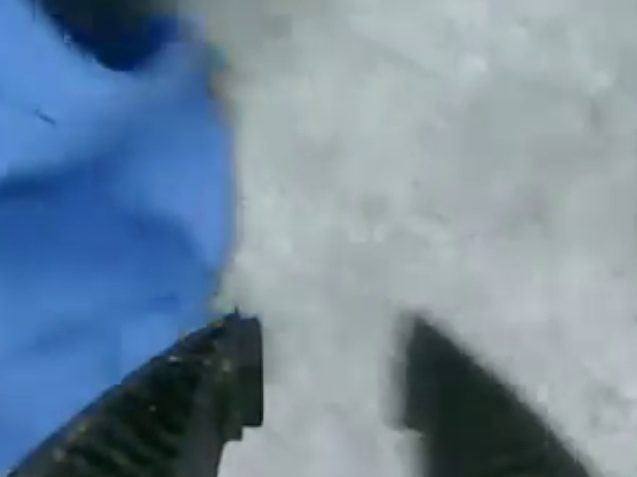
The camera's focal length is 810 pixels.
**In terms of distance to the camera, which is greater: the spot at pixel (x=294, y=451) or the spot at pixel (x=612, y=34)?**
The spot at pixel (x=294, y=451)

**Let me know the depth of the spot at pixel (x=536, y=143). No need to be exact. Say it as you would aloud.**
One hundred seventy-four millimetres

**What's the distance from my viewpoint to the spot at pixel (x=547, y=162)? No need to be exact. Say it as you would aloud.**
One hundred seventy-seven millimetres

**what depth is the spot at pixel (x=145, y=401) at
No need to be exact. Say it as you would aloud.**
One hundred ten millimetres

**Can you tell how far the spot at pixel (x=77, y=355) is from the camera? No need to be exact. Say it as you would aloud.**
Two hundred three millimetres

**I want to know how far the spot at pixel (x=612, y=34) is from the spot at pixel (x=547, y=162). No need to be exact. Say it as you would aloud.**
Thirty millimetres

